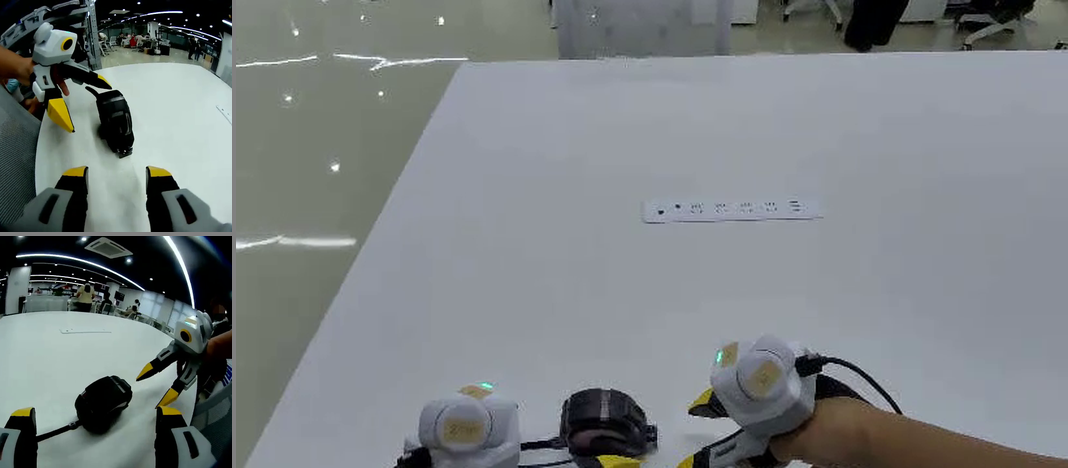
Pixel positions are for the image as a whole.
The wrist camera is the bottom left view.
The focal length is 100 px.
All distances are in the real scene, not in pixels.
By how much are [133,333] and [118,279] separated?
667.0 centimetres

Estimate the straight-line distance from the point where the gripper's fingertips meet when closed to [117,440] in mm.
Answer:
85

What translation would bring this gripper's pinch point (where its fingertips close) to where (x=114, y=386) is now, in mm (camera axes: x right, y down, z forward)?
(12, -22, 16)

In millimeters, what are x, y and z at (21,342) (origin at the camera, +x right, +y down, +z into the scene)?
(-348, -46, 259)

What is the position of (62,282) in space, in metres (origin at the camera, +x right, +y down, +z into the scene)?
(-3.210, -4.616, 4.878)

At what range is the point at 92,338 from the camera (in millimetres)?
448

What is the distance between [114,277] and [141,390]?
701.9cm

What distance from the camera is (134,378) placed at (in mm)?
292

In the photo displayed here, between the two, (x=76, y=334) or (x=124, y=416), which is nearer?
(x=124, y=416)

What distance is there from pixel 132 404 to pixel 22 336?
1.549ft

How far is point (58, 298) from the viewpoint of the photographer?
89.6cm

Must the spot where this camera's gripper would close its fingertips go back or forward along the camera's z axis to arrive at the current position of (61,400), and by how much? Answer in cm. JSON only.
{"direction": "forward", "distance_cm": 4.8}

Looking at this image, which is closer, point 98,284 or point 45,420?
point 45,420

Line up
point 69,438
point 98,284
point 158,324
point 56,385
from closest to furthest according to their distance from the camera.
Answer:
point 69,438, point 56,385, point 98,284, point 158,324

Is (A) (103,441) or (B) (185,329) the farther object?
(B) (185,329)

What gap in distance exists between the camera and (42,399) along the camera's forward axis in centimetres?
14.1

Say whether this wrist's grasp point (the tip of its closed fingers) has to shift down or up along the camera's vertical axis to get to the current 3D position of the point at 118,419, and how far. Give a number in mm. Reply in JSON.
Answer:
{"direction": "down", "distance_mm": 60}

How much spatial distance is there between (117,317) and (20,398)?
1.322 m

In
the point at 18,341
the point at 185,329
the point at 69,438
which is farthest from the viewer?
the point at 18,341

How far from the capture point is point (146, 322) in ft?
18.946

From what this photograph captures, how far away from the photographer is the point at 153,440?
0.135 meters

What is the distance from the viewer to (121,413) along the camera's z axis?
0.178m

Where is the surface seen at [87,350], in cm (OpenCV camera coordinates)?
(-9.8, -0.6, 34.9)

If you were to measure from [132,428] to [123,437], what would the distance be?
1.01 inches

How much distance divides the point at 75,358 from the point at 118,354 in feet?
0.549

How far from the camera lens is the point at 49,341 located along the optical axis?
32.5 centimetres

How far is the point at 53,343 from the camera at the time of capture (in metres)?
0.323
